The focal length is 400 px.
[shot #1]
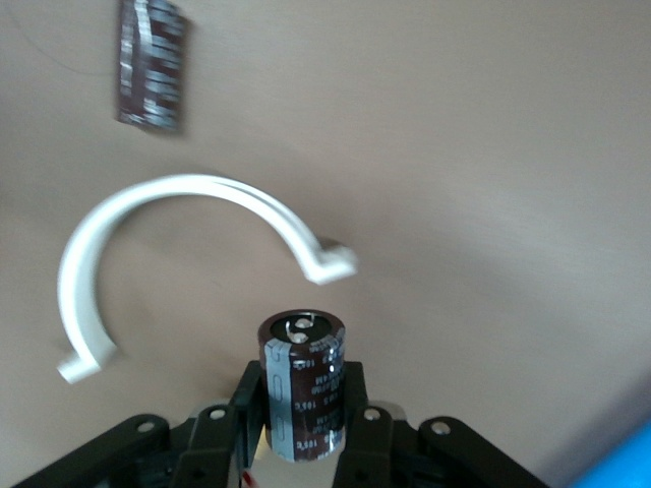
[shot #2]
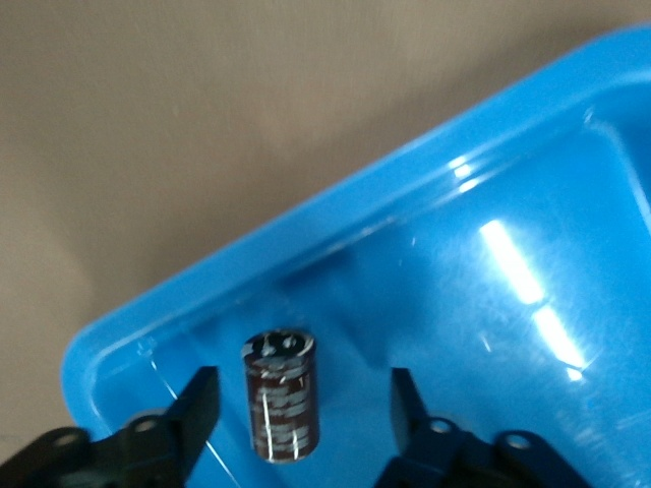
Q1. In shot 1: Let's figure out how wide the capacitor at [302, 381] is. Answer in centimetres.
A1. 2.6 centimetres

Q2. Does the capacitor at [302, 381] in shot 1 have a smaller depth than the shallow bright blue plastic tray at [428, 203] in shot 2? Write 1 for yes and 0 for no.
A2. 1

